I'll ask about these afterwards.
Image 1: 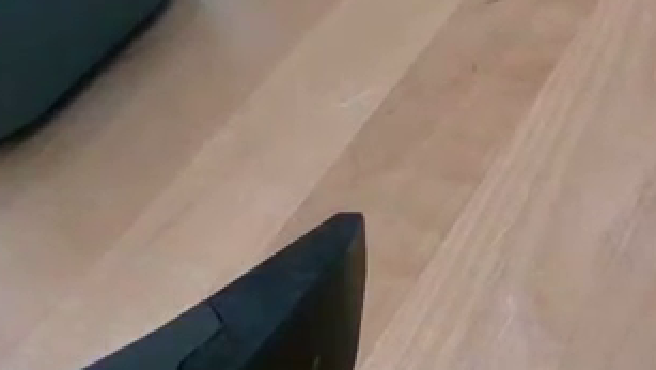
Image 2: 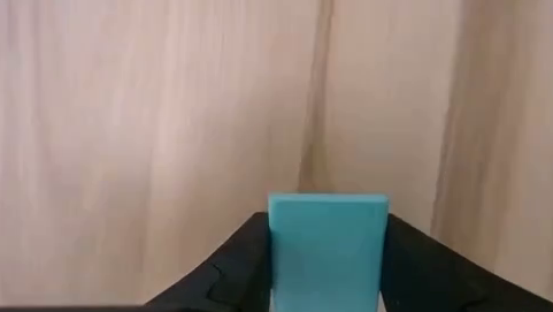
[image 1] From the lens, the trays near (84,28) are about 27 centimeters away.
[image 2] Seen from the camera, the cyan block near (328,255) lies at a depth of 9 centimeters.
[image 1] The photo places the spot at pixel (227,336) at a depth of 7 centimeters.
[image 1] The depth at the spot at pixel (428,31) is 26 centimeters.
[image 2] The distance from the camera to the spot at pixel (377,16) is 12 centimeters.
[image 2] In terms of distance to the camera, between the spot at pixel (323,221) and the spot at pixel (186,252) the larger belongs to the spot at pixel (186,252).
